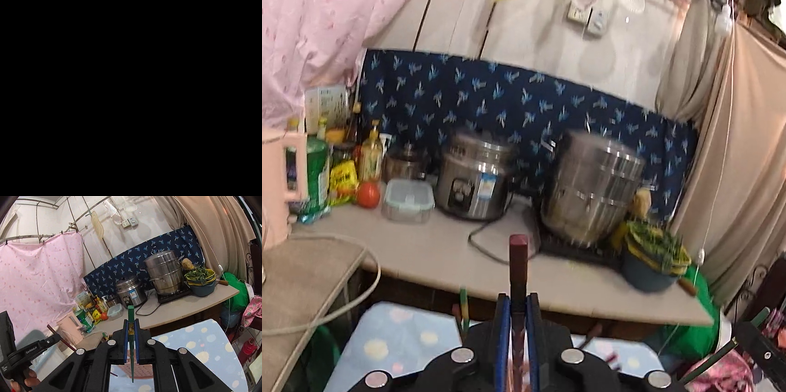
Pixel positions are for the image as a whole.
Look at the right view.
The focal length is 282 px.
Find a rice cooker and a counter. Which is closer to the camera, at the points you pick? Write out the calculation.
Rice cooker: pixel (474, 180), depth ≈ 80.6 cm
Counter: pixel (436, 247), depth ≈ 71.1 cm
Compare the depths: 71.1 < 80.6
Closer to the camera: counter
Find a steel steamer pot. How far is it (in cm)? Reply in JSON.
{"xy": [593, 194], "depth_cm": 75.5}
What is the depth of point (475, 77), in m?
0.924
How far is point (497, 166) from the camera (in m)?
0.828
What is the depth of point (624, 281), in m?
0.823
